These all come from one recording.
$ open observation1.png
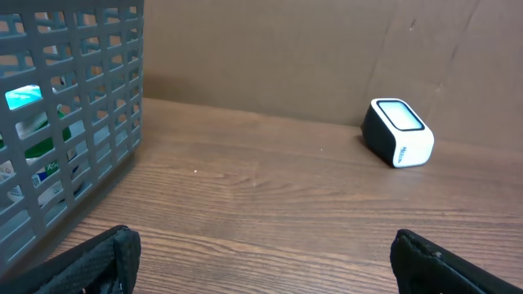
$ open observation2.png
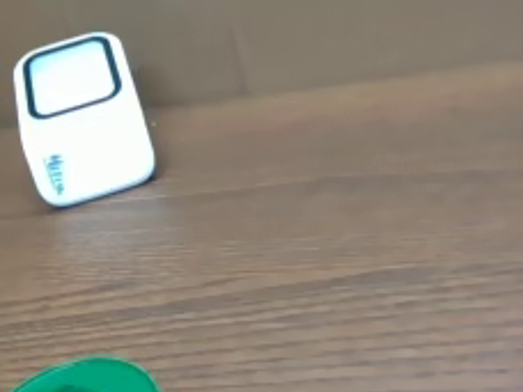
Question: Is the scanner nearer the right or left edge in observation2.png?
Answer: left

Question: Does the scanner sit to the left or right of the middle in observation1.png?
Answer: right

